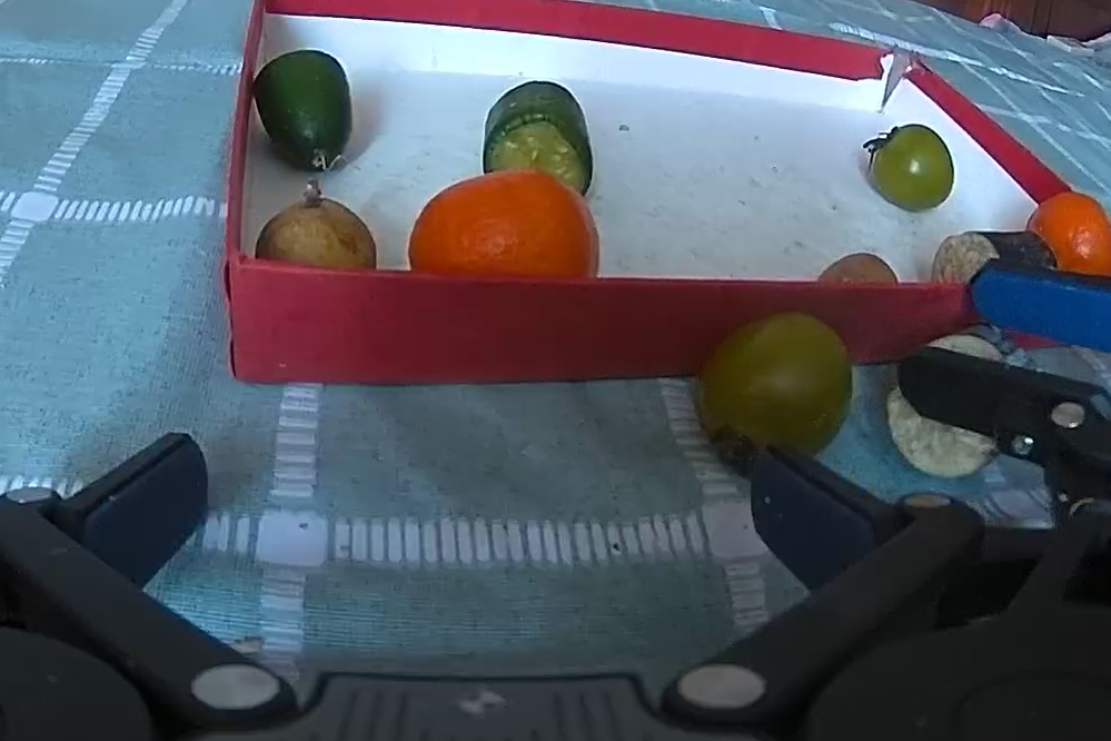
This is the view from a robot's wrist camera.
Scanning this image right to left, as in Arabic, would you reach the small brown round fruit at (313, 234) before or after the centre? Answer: after
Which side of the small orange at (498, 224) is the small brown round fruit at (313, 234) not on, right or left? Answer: right
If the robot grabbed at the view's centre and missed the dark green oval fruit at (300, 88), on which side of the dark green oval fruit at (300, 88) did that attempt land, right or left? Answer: right
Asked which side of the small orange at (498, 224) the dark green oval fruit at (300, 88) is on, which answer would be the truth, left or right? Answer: left
